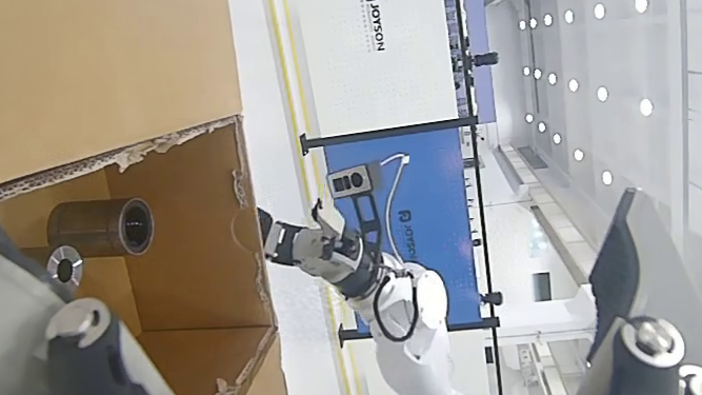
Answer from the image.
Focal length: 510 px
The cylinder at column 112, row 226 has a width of five centimetres.
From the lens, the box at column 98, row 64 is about twenty-six centimetres away.
